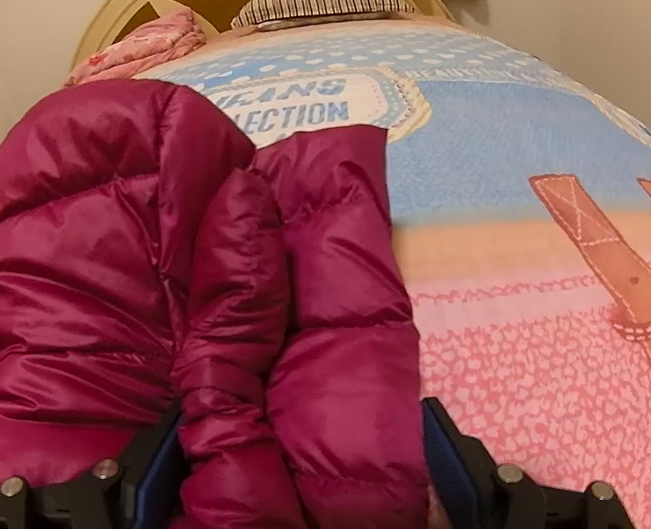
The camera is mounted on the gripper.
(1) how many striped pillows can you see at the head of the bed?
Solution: just one
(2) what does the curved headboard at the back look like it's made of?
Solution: it looks like it's made of wood.
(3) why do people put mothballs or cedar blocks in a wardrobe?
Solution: they help keep moths from eating holes in the clothes.
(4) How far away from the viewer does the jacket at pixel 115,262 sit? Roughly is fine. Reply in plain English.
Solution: Maybe 10 centimetres.
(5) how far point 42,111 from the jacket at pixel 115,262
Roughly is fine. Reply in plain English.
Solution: About 8 centimetres apart.
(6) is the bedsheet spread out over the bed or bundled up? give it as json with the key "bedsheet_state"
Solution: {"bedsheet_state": "spread out"}
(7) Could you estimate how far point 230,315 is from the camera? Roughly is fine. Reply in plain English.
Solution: 10 centimetres from the camera.
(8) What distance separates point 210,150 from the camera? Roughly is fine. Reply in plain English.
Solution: Somewhere near 12 centimetres.
